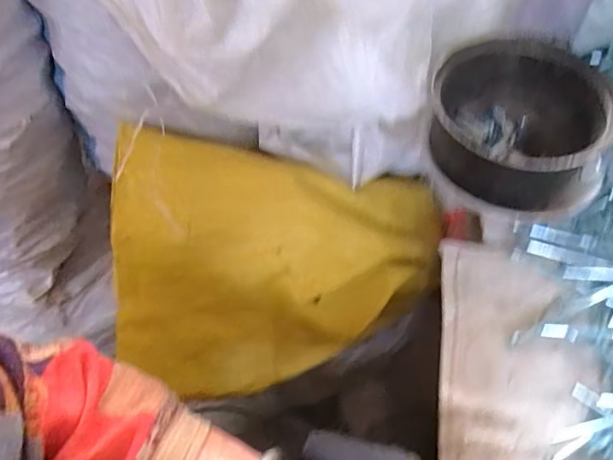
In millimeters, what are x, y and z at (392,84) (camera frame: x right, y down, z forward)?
(90, -152, 500)

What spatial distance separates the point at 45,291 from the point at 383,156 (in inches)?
18.14

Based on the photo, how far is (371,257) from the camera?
0.524 m

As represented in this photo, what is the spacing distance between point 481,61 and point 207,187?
31.7 cm

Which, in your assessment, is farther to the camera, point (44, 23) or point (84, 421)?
point (44, 23)

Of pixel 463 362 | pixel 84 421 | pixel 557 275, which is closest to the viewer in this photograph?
pixel 84 421

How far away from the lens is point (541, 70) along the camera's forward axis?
52.4 centimetres

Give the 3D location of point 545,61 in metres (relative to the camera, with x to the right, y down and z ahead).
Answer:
(0.263, -0.185, 0.516)

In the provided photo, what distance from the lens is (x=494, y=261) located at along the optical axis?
1.615 ft

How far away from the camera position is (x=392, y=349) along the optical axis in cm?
65.2

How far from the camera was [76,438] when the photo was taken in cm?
29.2

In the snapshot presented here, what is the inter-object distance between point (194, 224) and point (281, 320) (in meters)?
0.136

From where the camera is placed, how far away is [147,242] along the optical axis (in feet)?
1.587

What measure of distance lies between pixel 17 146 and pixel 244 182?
25.3 centimetres

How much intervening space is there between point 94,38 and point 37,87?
0.368 feet

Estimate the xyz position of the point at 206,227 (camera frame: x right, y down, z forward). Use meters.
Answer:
(-0.098, -0.002, 0.490)

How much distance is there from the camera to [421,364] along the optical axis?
721 millimetres

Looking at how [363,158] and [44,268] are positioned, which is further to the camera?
[44,268]

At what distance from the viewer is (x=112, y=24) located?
451 mm

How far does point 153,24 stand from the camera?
428mm

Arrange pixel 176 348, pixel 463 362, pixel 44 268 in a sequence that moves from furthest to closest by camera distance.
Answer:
pixel 44 268 > pixel 176 348 > pixel 463 362

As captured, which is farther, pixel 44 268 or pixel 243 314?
pixel 44 268

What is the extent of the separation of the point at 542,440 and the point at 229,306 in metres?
0.317
